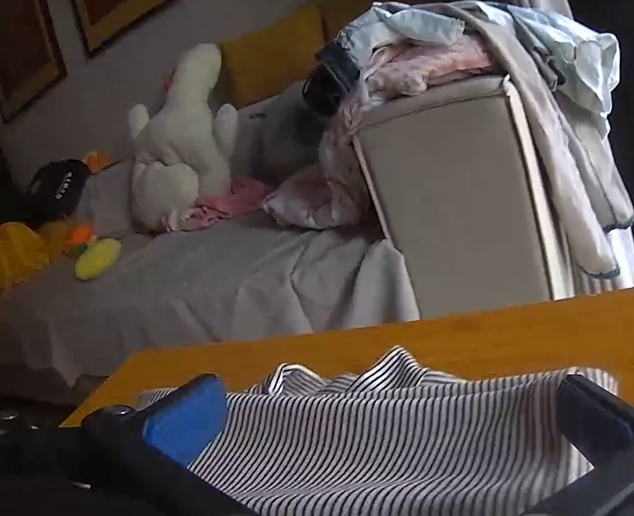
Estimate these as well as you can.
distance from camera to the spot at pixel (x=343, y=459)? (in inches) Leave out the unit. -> 9.2
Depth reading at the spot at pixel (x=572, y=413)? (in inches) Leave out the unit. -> 4.1
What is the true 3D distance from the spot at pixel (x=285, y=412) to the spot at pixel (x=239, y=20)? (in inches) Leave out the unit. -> 67.9
